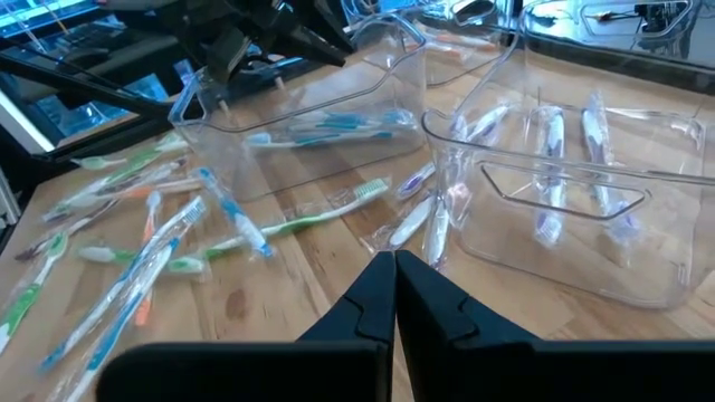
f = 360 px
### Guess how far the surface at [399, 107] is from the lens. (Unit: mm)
359 mm

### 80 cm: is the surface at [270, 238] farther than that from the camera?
no

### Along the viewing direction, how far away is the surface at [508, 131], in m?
0.368 m

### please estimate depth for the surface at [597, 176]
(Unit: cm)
16.2 cm

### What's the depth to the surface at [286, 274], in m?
0.291 m

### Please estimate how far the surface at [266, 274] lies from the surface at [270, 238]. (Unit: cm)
4.2 cm

